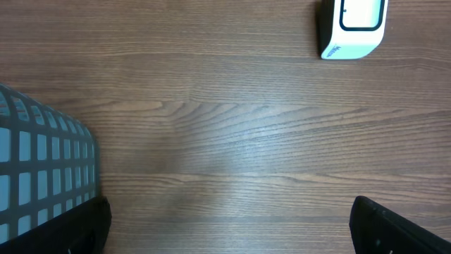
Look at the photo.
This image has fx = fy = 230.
Q1. how much further does the gripper need to advance to be level with the grey basket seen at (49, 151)
(Unit: cm)
A1. around 12.7 centimetres

Q2. Can you see if the grey basket is left of the fingertips?
A2. yes

